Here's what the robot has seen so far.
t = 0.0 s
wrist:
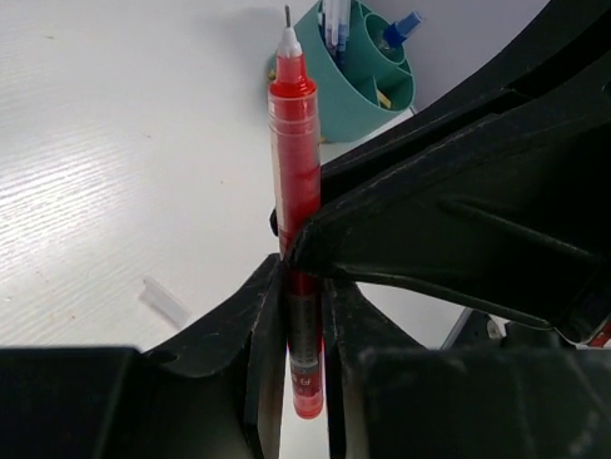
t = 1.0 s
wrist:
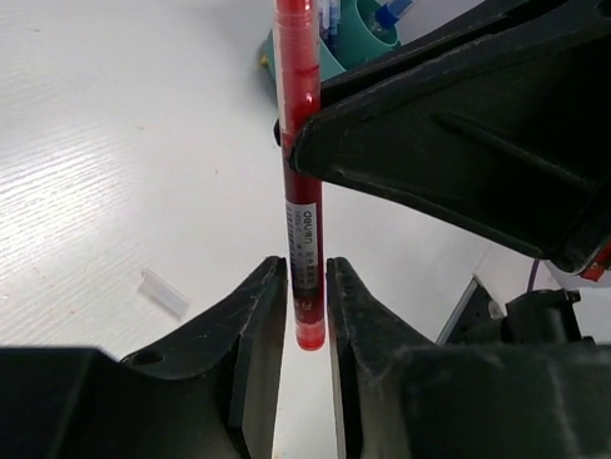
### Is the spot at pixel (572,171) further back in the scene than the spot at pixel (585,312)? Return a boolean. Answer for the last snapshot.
false

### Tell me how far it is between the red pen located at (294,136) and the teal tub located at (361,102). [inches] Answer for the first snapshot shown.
16.3

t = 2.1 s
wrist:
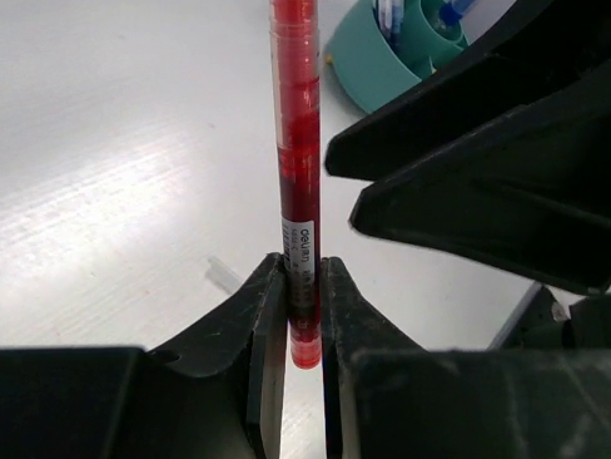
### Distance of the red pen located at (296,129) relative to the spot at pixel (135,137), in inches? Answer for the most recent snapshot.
13.1

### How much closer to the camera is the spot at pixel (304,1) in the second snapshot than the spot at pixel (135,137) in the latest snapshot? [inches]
12.0

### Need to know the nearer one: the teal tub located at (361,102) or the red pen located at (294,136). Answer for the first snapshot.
red pen

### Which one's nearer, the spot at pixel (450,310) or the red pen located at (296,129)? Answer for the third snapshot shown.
red pen located at (296,129)

